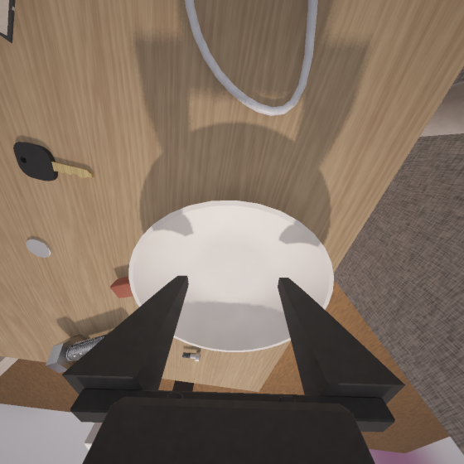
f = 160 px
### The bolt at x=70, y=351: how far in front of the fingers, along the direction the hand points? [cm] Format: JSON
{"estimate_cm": 1.6}

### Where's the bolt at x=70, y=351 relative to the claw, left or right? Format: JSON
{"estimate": "left"}

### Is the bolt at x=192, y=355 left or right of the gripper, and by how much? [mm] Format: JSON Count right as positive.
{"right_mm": -52}

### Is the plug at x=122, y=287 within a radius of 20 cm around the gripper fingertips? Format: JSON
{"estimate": true}

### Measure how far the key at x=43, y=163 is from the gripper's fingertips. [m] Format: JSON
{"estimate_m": 0.154}

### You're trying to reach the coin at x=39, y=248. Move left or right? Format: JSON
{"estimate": "left"}

